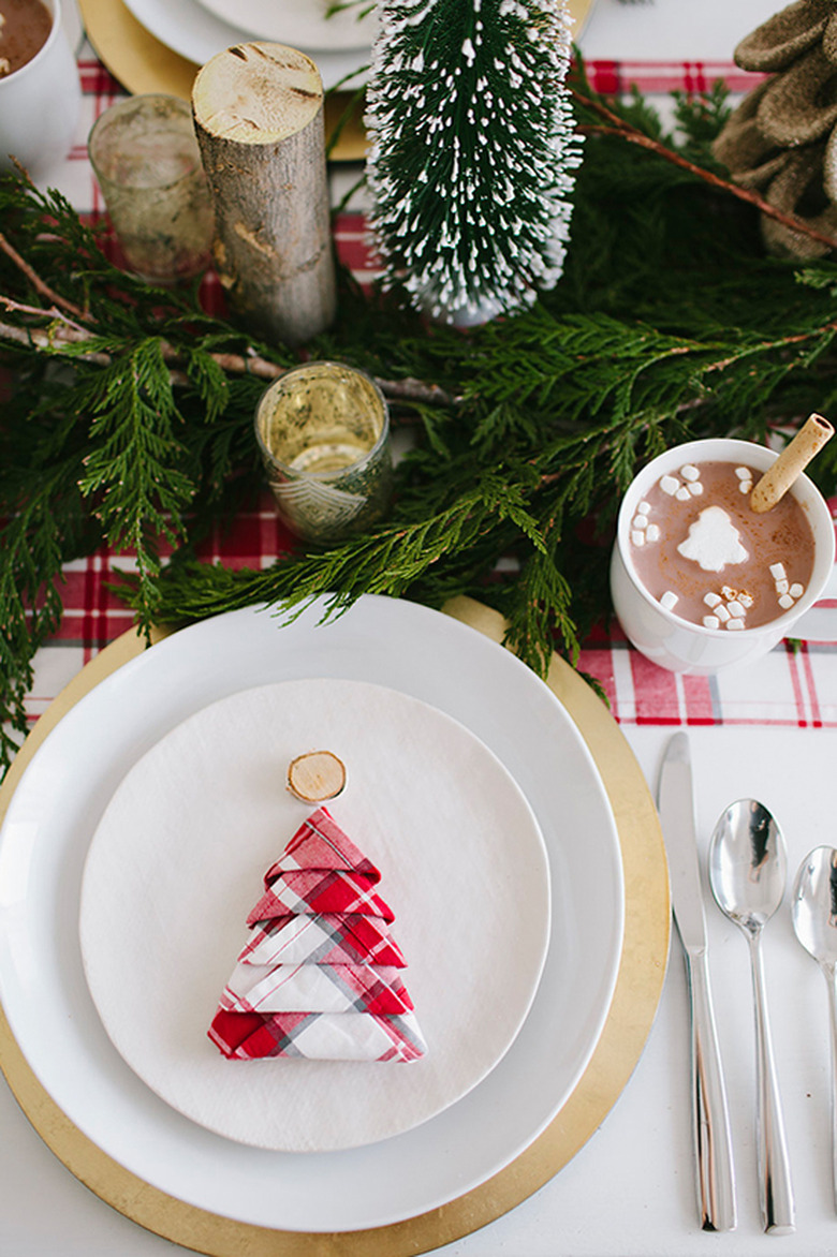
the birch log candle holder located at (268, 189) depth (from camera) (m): 0.55
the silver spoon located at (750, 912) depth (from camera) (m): 0.57
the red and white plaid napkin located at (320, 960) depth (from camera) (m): 0.50
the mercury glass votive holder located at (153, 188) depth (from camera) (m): 0.62
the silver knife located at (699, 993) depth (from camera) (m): 0.55
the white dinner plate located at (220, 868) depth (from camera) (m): 0.54
